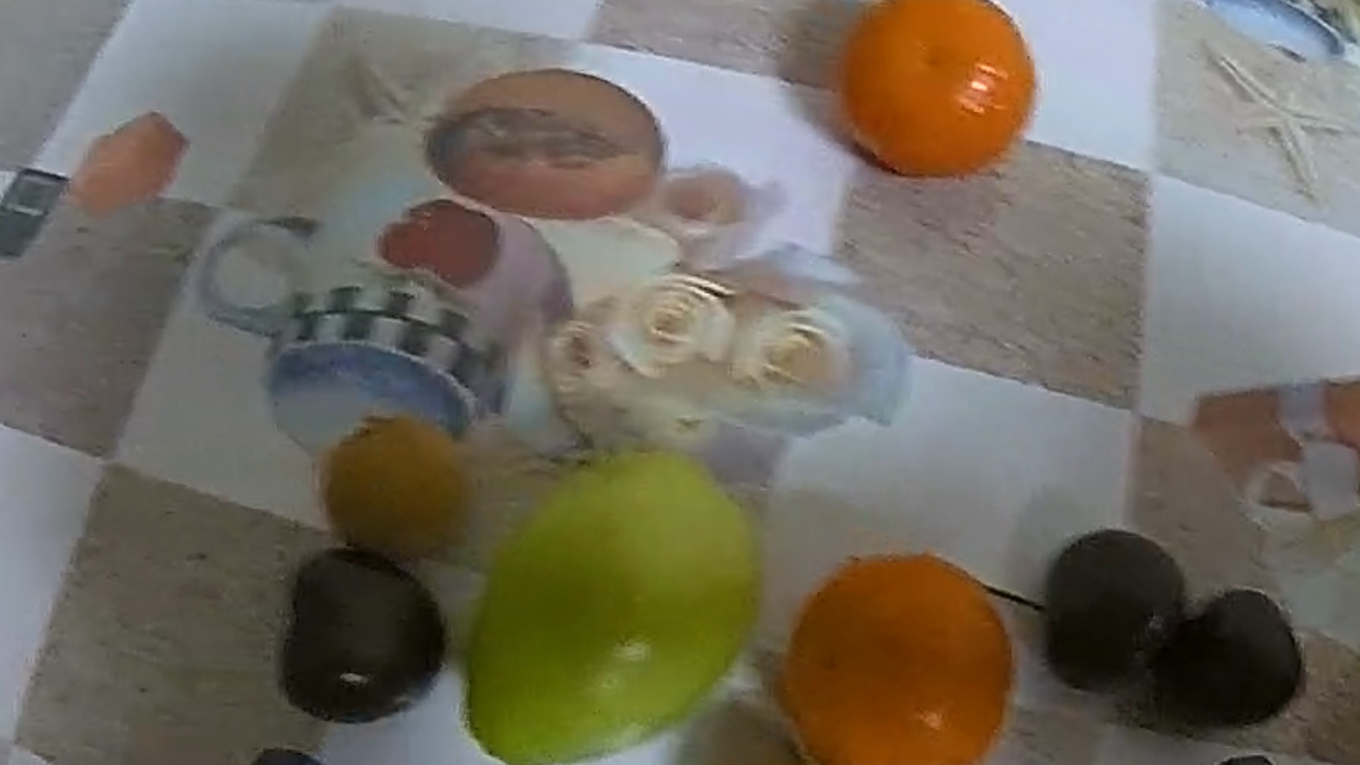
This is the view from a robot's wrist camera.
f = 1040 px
Project the centers of the dark fruit at (x=363, y=628) and the green fruit at (x=618, y=606) onto the image's horizontal axis. Which end of the resulting interval, left or right, comes from the dark fruit at (x=363, y=628)? Answer: Left.
In a vertically flipped version of this photo, is the dark fruit at (x=363, y=628) on the right or left? Answer: Left.
